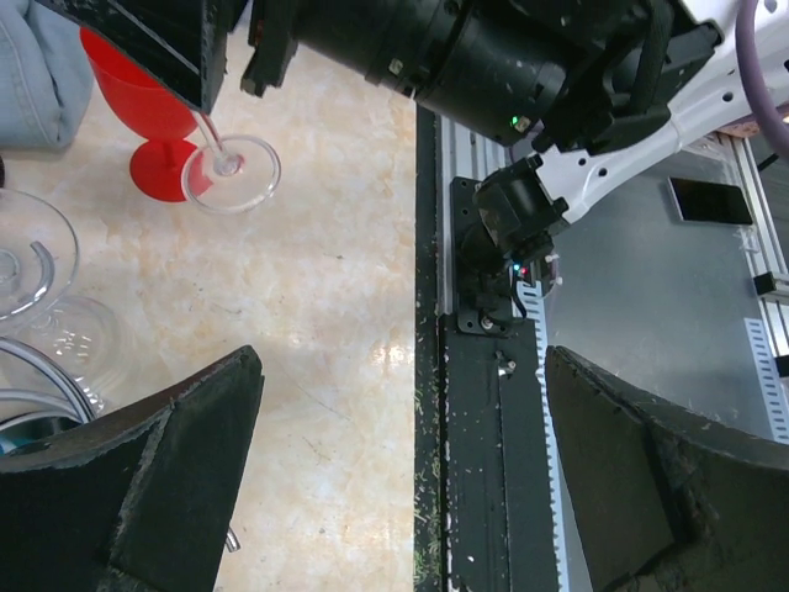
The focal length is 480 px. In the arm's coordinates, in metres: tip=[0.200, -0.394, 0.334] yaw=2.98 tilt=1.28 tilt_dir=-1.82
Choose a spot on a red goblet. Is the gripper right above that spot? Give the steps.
Red goblet: pixel (138, 99)
Where the gripper would land: (305, 450)
Gap right in the image ≈ -0.148 m
Gap up in the image ≈ 0.214 m
Image right, in the arm's axes = (cos(yaw), sin(yaw)) = (cos(2.98), sin(2.98)) = (-0.987, 0.161)
Image up, in the arm's axes = (-sin(yaw), cos(yaw)) = (-0.161, -0.987)
Move = gap right * image right + gap up * image up = -0.148 * (-0.987, 0.161) + 0.214 * (-0.161, -0.987) = (0.112, -0.235) m
Target = tip + move = (0.200, -0.394) + (0.112, -0.235) = (0.312, -0.629) m
Length of the move = sqrt(0.112^2 + (-0.235)^2) = 0.260 m
Lined up (within 0.02 m)? 0.260 >= 0.02, so no
